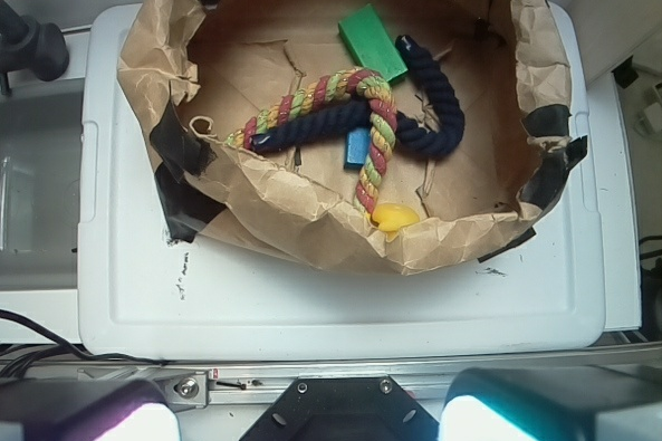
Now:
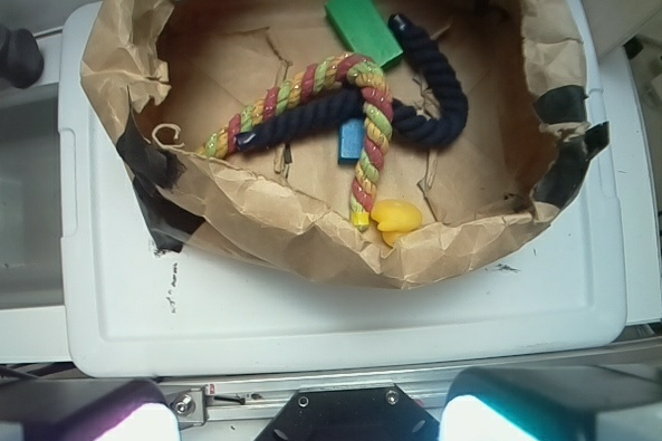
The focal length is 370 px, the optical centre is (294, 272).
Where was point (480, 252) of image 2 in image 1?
[472, 245]
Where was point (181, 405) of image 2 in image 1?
[185, 387]
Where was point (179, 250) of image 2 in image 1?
[191, 241]
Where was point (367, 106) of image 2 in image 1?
[374, 116]
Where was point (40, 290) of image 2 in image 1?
[50, 274]
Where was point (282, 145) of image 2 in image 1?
[293, 148]
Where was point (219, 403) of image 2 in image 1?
[221, 388]
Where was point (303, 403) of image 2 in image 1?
[301, 389]
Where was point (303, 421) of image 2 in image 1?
[301, 406]
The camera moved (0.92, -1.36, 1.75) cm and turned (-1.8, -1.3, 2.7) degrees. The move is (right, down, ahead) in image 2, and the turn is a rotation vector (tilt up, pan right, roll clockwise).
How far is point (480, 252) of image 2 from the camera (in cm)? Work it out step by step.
In image 1: (472, 245)
Lens distortion: small
With the camera's turn undone = (472, 245) rotated by (1.8, 1.3, -2.7) degrees = (481, 224)
Disparity in y = 224 - 252 = -28 px
Pixels from centre = 224 - 272 = -48 px
Depth = (focal length × move down - pixels from centre × move ahead) / disparity = (370 × (-1.36) - (-48) × 1.75) / (-28) = (-503.2 - (-84)) / (-28) = -419.2 / (-28) = 15.0 cm
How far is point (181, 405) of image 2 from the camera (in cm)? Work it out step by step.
In image 1: (185, 387)
Lens distortion: small
With the camera's turn undone = (185, 387) rotated by (1.8, 1.3, -2.7) degrees = (200, 378)
Disparity in y = 378 - 405 = -27 px
Pixels from centre = 378 - 272 = 106 px
Depth = (focal length × move down - pixels from centre × move ahead) / disparity = (370 × (-1.36) - 106 × 1.75) / (-27) = (-503.2 - 185.5) / (-27) = -688.7 / (-27) = 25.5 cm
